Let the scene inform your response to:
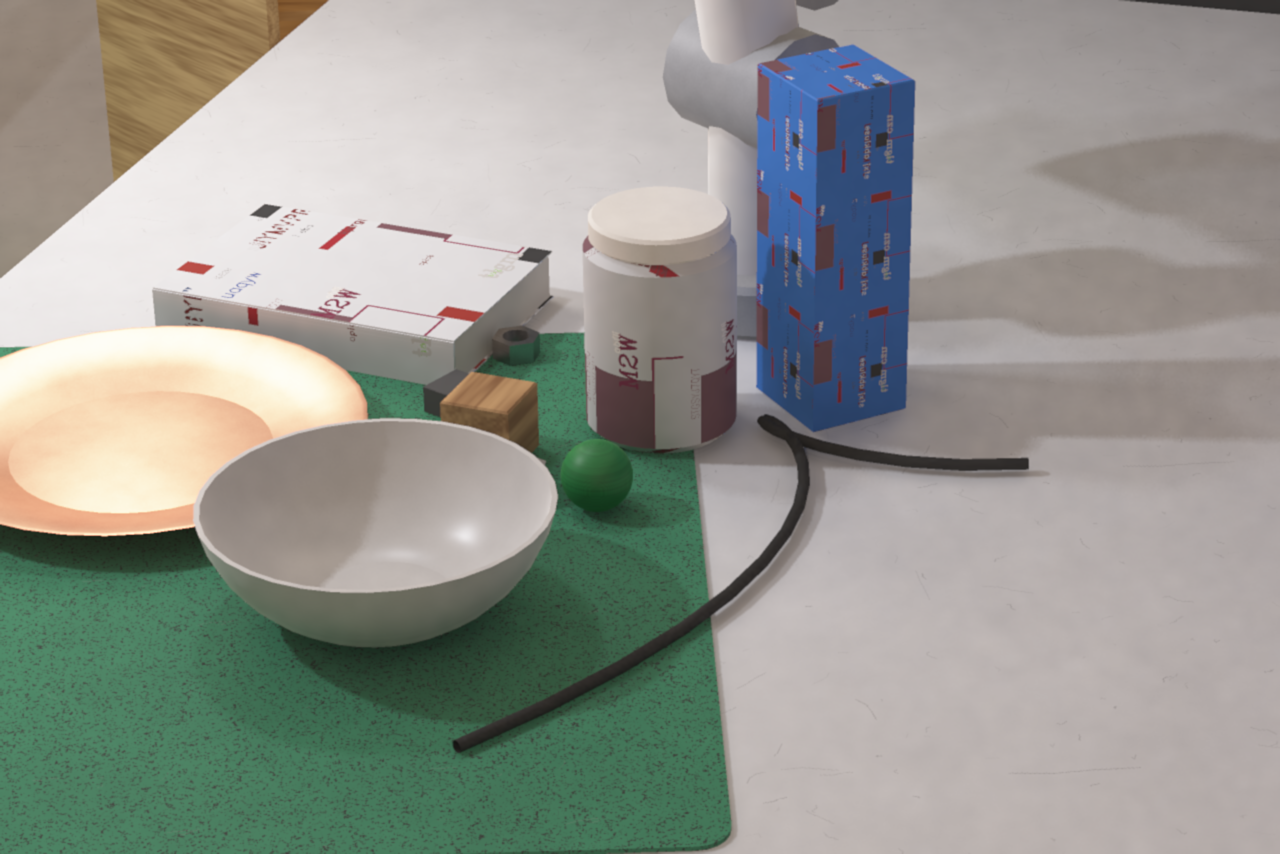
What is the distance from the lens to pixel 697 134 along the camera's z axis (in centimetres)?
221.5

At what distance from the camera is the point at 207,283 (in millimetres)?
1916

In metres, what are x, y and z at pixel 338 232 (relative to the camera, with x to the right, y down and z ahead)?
(-0.191, -0.123, 1.983)

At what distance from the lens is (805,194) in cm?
174.6

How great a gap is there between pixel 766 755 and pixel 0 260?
219.4cm

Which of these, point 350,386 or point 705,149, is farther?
point 705,149

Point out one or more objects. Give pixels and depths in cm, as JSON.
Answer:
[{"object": "book", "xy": [359, 291], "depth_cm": 190.3}, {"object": "box", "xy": [833, 235], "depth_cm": 175.2}]

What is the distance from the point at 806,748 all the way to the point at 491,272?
51.5cm

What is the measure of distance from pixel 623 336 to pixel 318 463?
7.45 inches

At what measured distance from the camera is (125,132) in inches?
131.33

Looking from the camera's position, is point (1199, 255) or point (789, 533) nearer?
point (789, 533)

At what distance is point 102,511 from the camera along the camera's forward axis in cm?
171.7

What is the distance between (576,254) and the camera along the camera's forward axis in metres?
2.03

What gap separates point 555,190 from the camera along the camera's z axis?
2.13 meters

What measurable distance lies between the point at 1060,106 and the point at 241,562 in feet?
2.84

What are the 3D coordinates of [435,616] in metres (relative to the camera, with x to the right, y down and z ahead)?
(-0.101, 0.094, 1.545)

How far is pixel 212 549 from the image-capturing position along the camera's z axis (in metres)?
1.56

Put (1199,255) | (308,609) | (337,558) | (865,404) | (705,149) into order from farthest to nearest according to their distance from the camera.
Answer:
(705,149) → (1199,255) → (865,404) → (337,558) → (308,609)
